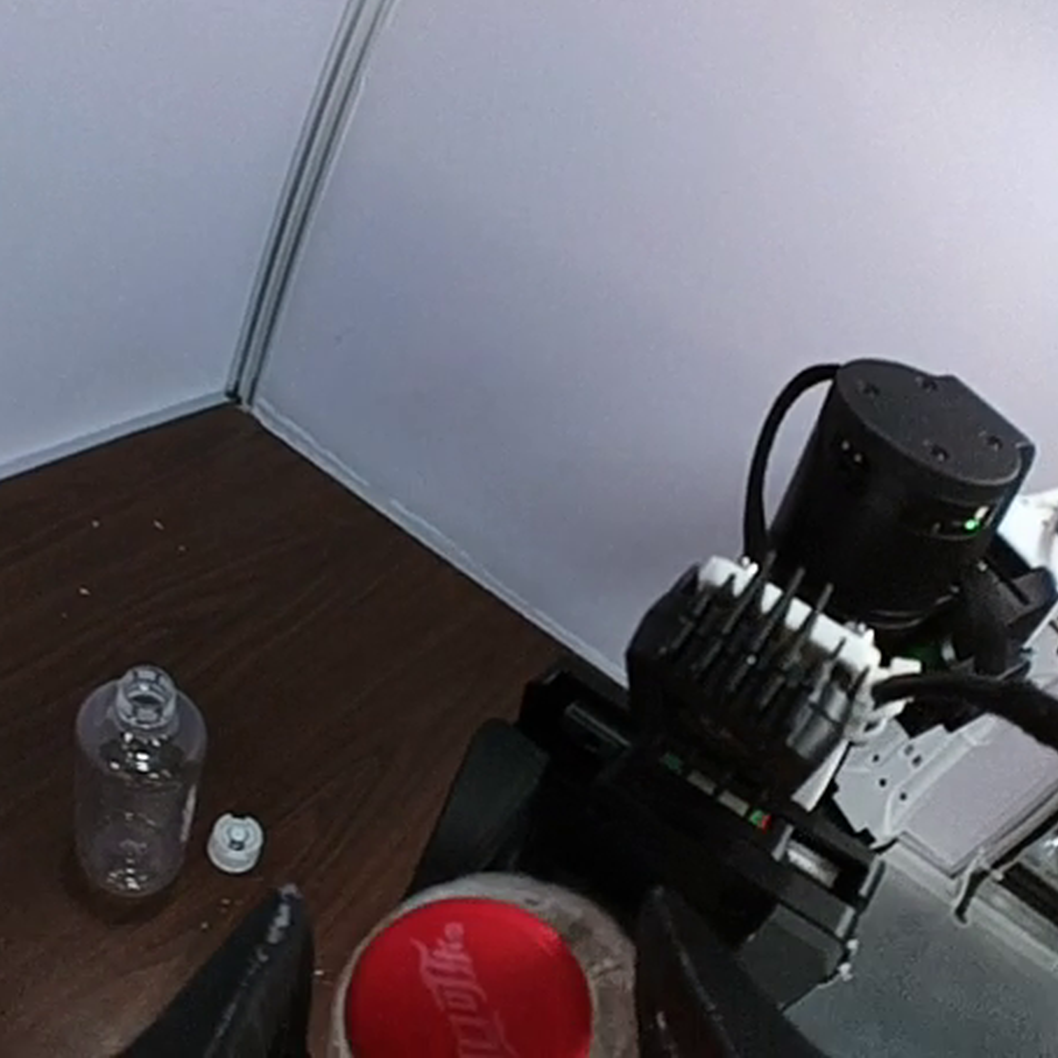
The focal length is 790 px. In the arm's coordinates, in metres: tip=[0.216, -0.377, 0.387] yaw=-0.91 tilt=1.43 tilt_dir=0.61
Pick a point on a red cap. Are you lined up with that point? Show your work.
Red cap: pixel (474, 977)
Going straight down, the gripper lands at: (474, 927)
Offset right in the image ≈ -0.003 m
Offset up in the image ≈ -0.012 m
Image right, in the arm's axes = (cos(yaw), sin(yaw)) = (cos(-0.91), sin(-0.91)) = (0.614, -0.790)
Image up, in the arm's axes = (-sin(yaw), cos(yaw)) = (0.790, 0.614)
Move = offset right × image right + offset up × image up = -0.003 × (0.614, -0.790) + (-0.012) × (0.790, 0.614) = (-0.011, -0.005) m
Goal = tip + move = (0.216, -0.377) + (-0.011, -0.005) = (0.205, -0.382) m
Length of the move = √((-0.011)² + (-0.005)²) = 0.012 m
Lined up (within 0.02 m)? 0.012 < 0.02, so yes
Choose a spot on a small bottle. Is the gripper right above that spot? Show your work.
Small bottle: pixel (143, 732)
Going straight down, the gripper lands at: (474, 927)
Offset right in the image ≈ -0.086 m
Offset up in the image ≈ 0.181 m
Image right, in the arm's axes = (cos(yaw), sin(yaw)) = (cos(-0.91), sin(-0.91)) = (0.614, -0.790)
Image up, in the arm's axes = (-sin(yaw), cos(yaw)) = (0.790, 0.614)
Move = offset right × image right + offset up × image up = -0.086 × (0.614, -0.790) + 0.181 × (0.790, 0.614) = (0.090, 0.179) m
Goal = tip + move = (0.216, -0.377) + (0.090, 0.179) = (0.306, -0.198) m
Length of the move = √(0.090² + 0.179²) = 0.200 m
Lined up (within 0.02 m)? 0.200 ≥ 0.02, so no
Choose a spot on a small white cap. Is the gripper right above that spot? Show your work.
Small white cap: pixel (236, 842)
Going straight down, the gripper lands at: (474, 927)
Offset right in the image ≈ -0.028 m
Offset up in the image ≈ 0.218 m
Image right, in the arm's axes = (cos(yaw), sin(yaw)) = (cos(-0.91), sin(-0.91)) = (0.614, -0.790)
Image up, in the arm's axes = (-sin(yaw), cos(yaw)) = (0.790, 0.614)
Move = offset right × image right + offset up × image up = -0.028 × (0.614, -0.790) + 0.218 × (0.790, 0.614) = (0.155, 0.156) m
Goal = tip + move = (0.216, -0.377) + (0.155, 0.156) = (0.371, -0.221) m
Length of the move = √(0.155² + 0.156²) = 0.220 m
Lined up (within 0.02 m)? 0.220 ≥ 0.02, so no
